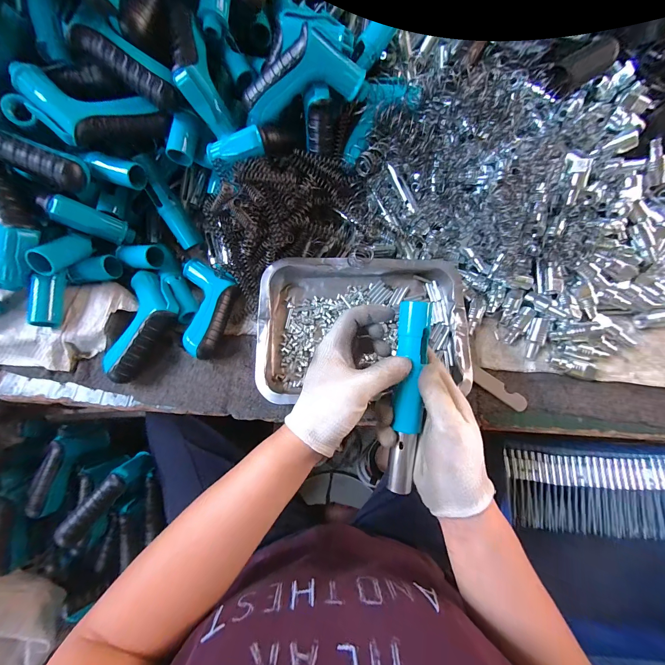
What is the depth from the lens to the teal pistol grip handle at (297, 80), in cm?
33.7
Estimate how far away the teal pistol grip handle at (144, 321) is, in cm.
38.9
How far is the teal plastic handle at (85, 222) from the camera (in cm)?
37.5
